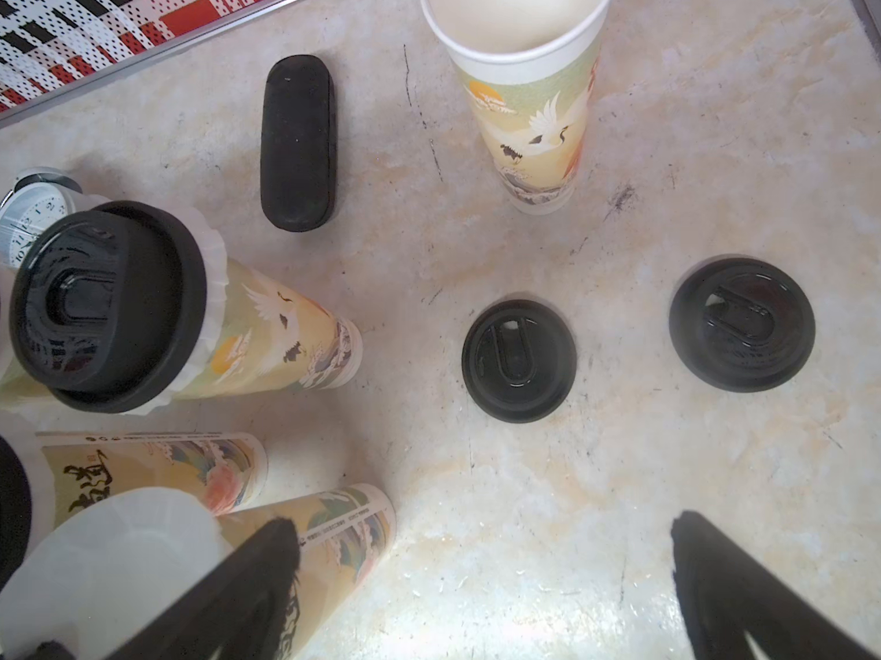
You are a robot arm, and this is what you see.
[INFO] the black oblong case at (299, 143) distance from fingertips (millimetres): 365
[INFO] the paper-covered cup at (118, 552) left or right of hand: left
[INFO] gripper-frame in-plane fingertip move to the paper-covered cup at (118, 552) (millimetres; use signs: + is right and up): [-140, -51]
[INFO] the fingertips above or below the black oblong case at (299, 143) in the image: below
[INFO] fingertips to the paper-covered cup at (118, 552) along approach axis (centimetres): 3.4
